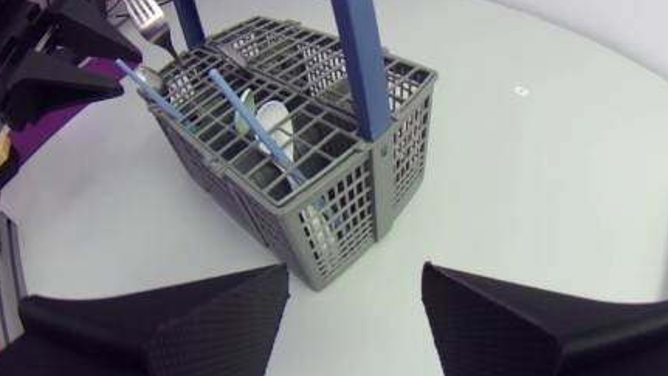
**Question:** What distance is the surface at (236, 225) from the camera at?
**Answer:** 31.8 centimetres

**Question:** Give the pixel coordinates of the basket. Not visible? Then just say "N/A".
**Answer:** (320, 152)

